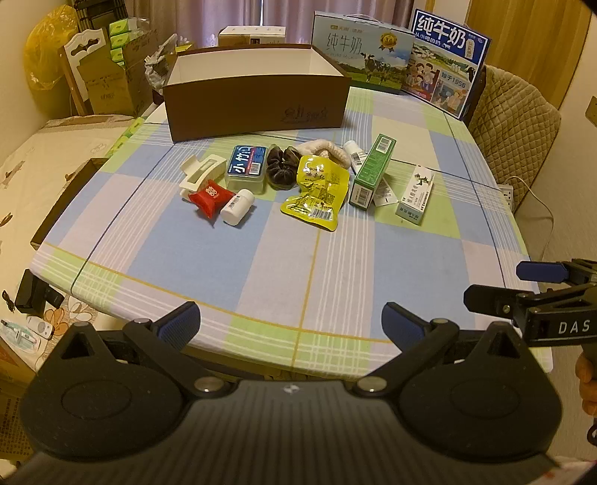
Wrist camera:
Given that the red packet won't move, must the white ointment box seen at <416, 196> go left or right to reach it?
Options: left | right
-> left
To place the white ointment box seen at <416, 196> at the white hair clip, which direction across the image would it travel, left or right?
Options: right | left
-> left
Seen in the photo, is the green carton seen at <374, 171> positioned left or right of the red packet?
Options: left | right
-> right
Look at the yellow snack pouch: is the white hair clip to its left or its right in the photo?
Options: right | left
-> left
